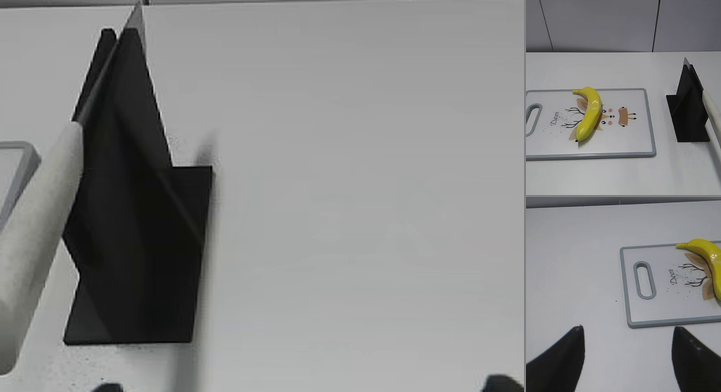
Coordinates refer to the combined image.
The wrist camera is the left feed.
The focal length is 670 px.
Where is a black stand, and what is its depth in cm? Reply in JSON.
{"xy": [139, 223], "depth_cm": 40.8}
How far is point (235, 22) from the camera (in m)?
0.62
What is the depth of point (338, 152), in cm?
51.4
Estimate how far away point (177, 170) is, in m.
0.50
